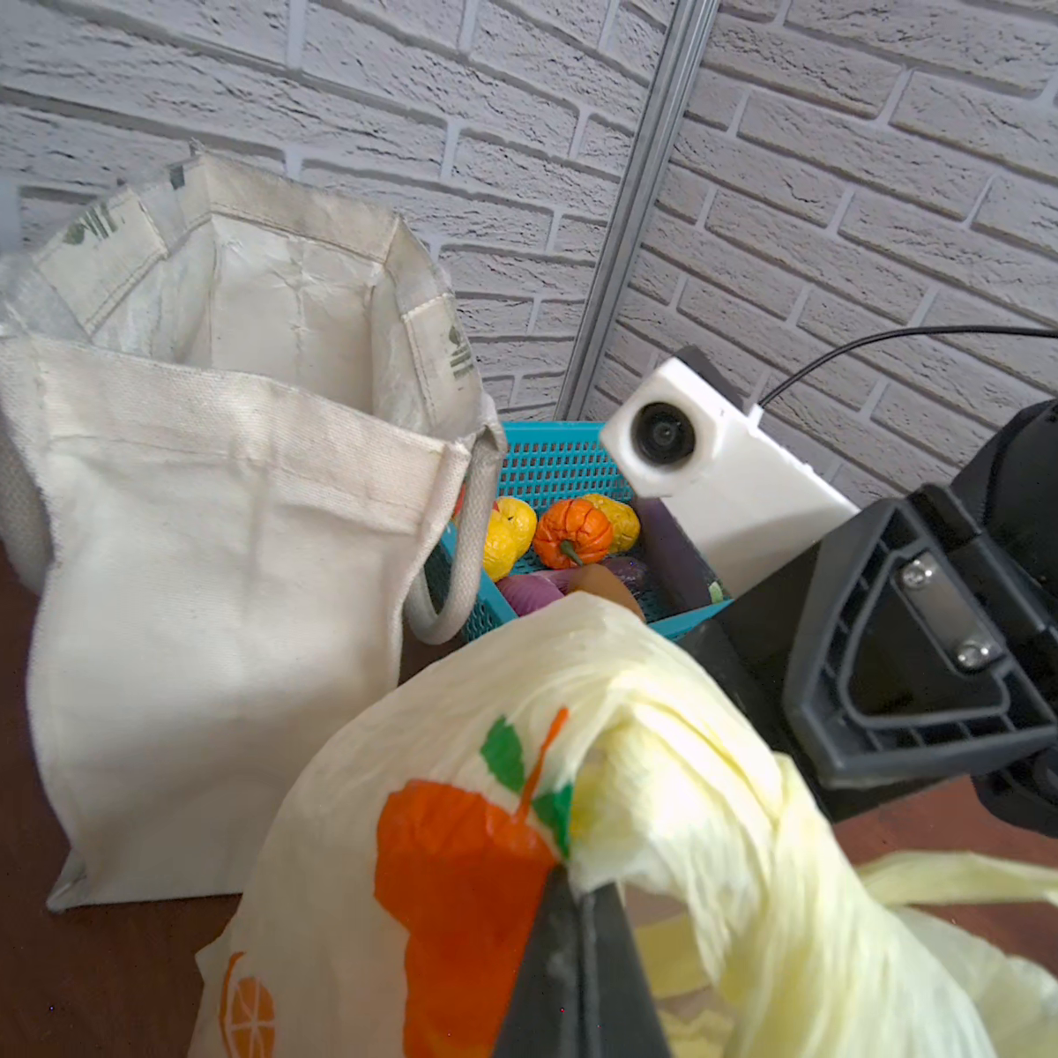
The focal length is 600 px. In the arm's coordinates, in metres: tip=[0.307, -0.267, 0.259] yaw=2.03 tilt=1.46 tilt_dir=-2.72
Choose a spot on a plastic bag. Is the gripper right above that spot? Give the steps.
Plastic bag: pixel (465, 871)
Going straight down, the gripper lands at: (576, 896)
Offset right in the picture ≈ -0.018 m
Offset up in the picture ≈ 0.001 m
Picture right, in the arm's axes = (cos(yaw), sin(yaw)) = (cos(2.03), sin(2.03)) = (-0.443, 0.896)
Picture up, in the arm's axes = (-sin(yaw), cos(yaw)) = (-0.896, -0.443)
Move = offset right * picture right + offset up * picture up = -0.018 * (-0.443, 0.896) + 0.001 * (-0.896, -0.443) = (0.007, -0.017) m
New position = tip + move = (0.307, -0.267) + (0.007, -0.017) = (0.314, -0.284) m
Distance to move = sqrt(0.007^2 + (-0.017)^2) = 0.018 m
Lined up (within 0.02 m)? 0.018 < 0.02, so yes
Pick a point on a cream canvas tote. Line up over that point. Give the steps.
Cream canvas tote: pixel (227, 549)
Going straight down, the gripper lands at: (576, 896)
Offset right in the picture ≈ -0.110 m
Offset up in the picture ≈ 0.127 m
Picture right, in the arm's axes = (cos(yaw), sin(yaw)) = (cos(2.03), sin(2.03)) = (-0.443, 0.896)
Picture up, in the arm's axes = (-sin(yaw), cos(yaw)) = (-0.896, -0.443)
Move = offset right * picture right + offset up * picture up = -0.110 * (-0.443, 0.896) + 0.127 * (-0.896, -0.443) = (-0.065, -0.155) m
New position = tip + move = (0.307, -0.267) + (-0.065, -0.155) = (0.242, -0.422) m
Distance to move = sqrt((-0.065)^2 + (-0.155)^2) = 0.168 m
Lined up before the move (within 0.02 m)? 0.168 >= 0.02, so no
